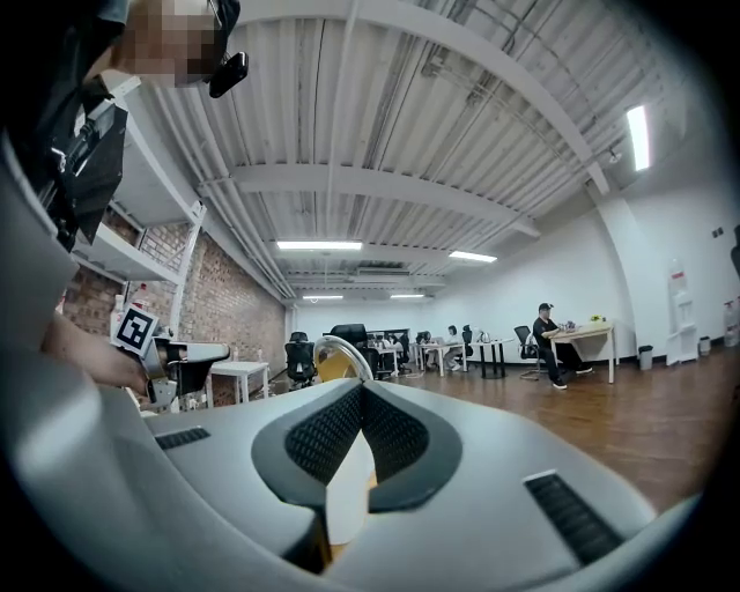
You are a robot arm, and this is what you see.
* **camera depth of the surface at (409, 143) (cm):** 145.6
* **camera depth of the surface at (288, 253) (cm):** 307.1
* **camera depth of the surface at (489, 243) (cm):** 331.5
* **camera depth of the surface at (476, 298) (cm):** 402.7
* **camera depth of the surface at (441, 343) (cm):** 400.2
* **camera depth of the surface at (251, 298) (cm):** 298.8
